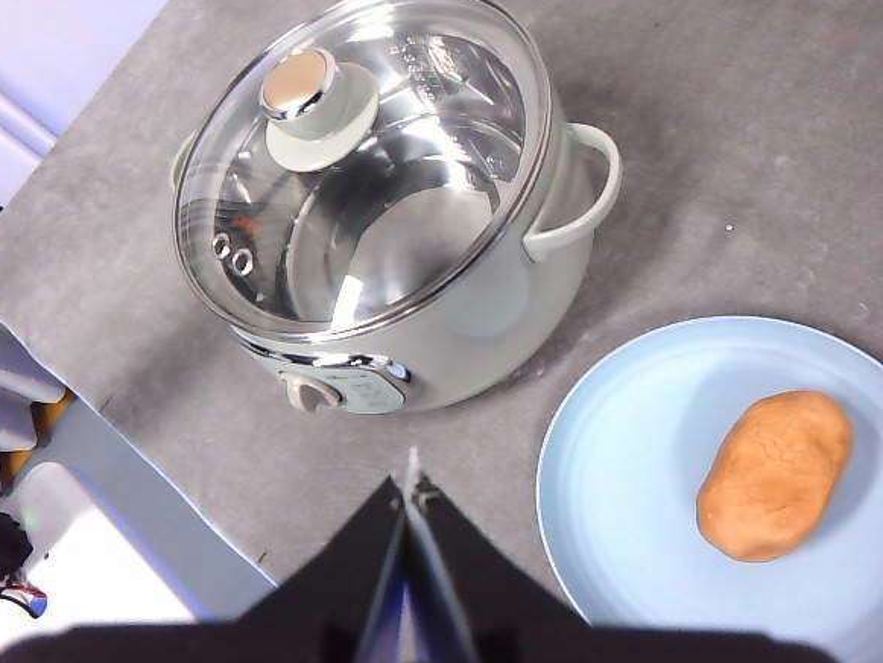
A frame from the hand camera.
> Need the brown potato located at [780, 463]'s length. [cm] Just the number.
9.0
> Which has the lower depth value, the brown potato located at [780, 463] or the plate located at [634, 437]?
brown potato
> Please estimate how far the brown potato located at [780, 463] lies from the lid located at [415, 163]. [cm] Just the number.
31.9
